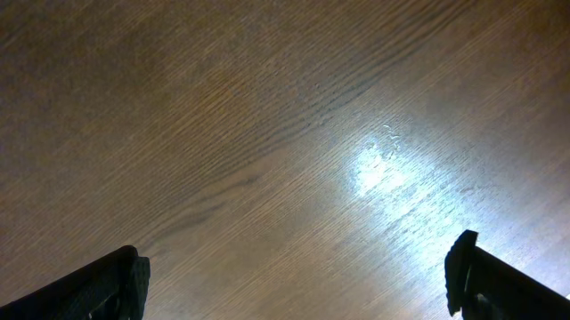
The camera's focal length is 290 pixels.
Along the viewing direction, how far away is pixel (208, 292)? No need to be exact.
25 centimetres.
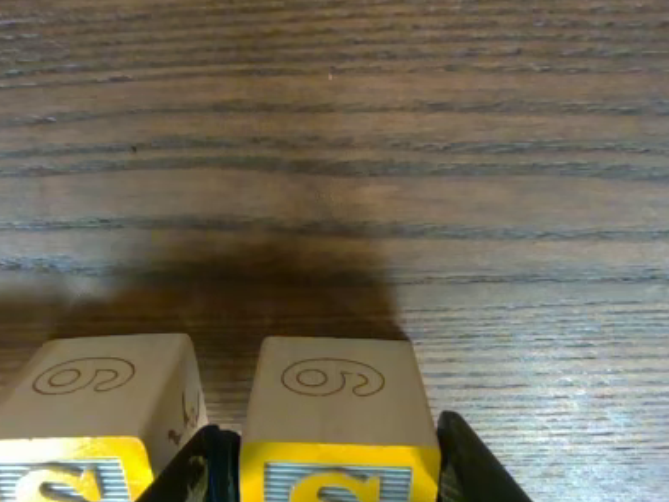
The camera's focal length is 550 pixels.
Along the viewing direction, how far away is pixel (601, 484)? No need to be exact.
12 centimetres.
